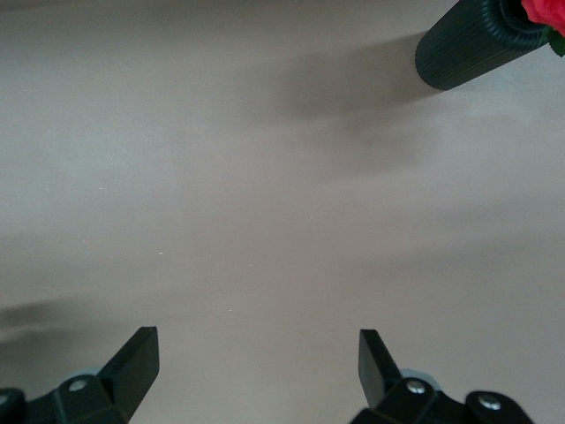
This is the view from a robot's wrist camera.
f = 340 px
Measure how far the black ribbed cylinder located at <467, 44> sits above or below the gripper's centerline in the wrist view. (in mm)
up by 228mm

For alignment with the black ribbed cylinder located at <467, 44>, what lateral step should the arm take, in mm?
right by 226mm

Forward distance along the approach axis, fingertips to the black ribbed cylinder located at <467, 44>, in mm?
about 257mm

